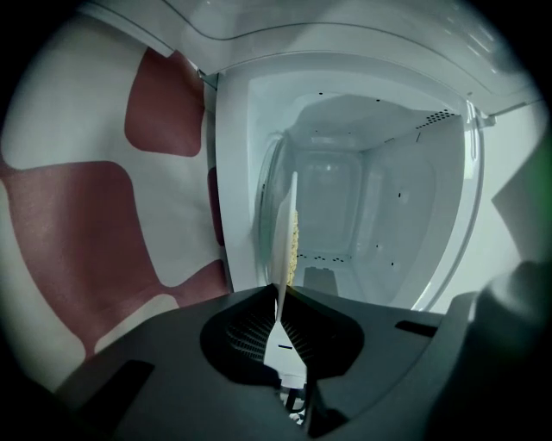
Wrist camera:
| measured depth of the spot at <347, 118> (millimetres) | 139 |
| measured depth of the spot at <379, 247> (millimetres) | 223 |
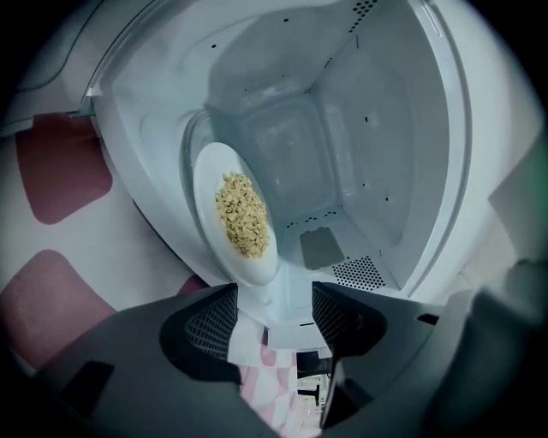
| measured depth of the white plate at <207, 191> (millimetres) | 82 |
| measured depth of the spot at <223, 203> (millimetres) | 95 |
